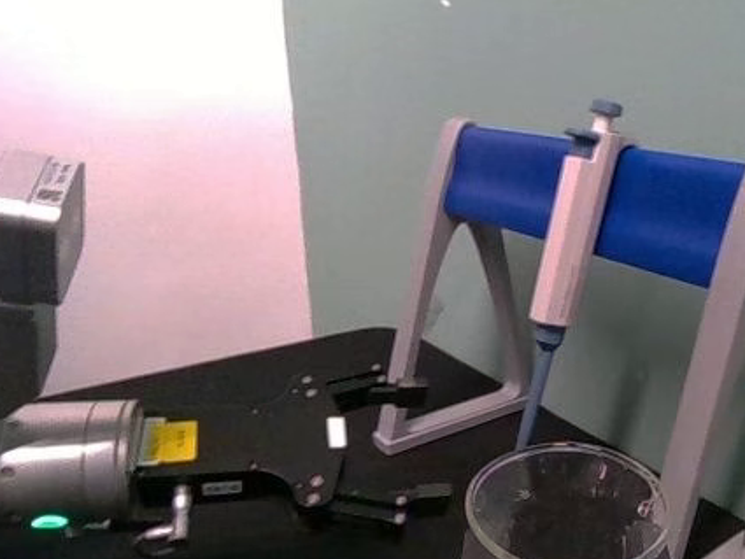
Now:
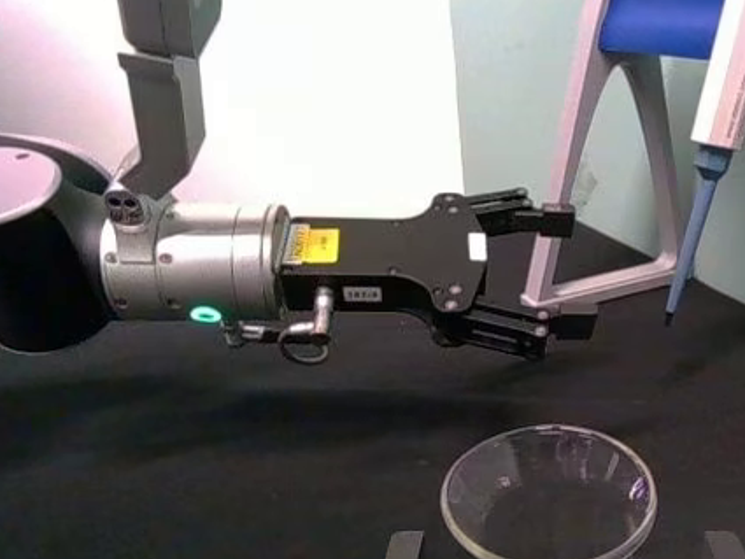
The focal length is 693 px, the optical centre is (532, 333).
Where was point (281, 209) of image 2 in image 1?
[136, 407]
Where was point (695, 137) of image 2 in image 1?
[533, 315]
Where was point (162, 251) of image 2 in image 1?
[3, 465]
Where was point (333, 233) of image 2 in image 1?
[191, 427]
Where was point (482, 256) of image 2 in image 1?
[341, 442]
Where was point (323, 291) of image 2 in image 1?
[181, 490]
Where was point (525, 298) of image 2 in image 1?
[378, 437]
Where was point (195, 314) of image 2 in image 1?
[37, 523]
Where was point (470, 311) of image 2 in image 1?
[332, 503]
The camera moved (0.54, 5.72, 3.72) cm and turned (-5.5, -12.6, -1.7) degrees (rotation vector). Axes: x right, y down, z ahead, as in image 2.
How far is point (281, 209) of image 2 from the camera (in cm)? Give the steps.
Match in image 1: (136, 407)
Lens distortion: small
Corrected for the turn = (136, 407) rotated by (5.5, 12.6, 1.7) degrees = (319, 328)
Disparity in y = 328 - 209 = 119 px
Pixels from centre = 328 - 333 = -5 px
Depth = (focal length * move down - pixels from centre * move ahead) / disparity = (693 * 5.72 - (-5) * 3.72) / 119 = (3963.96 - (-18.6)) / 119 = 3982.56 / 119 = 33.5 cm
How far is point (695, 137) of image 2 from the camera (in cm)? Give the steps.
Match in image 1: (533, 315)
Lens distortion: small
Corrected for the turn = (533, 315) rotated by (5.5, 12.6, 1.7) degrees = (690, 249)
Disparity in y = 249 - 137 = 112 px
Pixels from centre = 249 - 333 = -84 px
Depth = (focal length * move down - pixels from centre * move ahead) / disparity = (693 * 5.72 - (-84) * 3.72) / 112 = (3963.96 - (-312.48)) / 112 = 4276.44 / 112 = 38.2 cm
